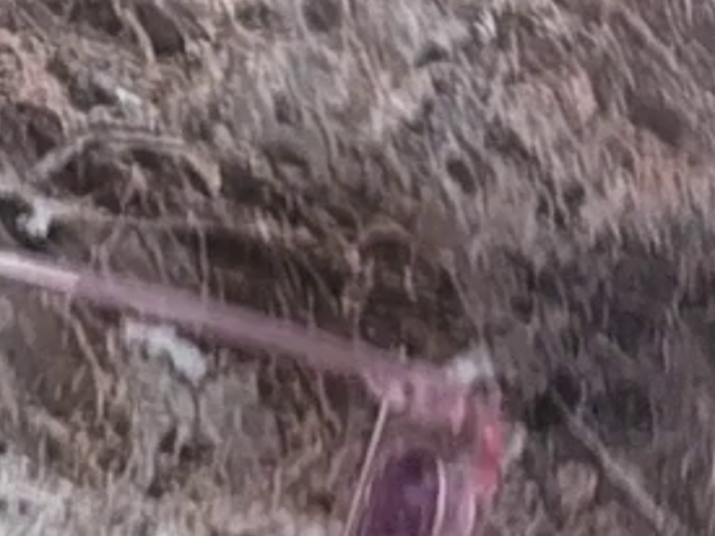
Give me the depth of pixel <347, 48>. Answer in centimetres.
15.9 centimetres.
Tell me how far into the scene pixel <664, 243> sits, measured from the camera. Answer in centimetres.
17.1 centimetres.
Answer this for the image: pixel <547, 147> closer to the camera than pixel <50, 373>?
No.
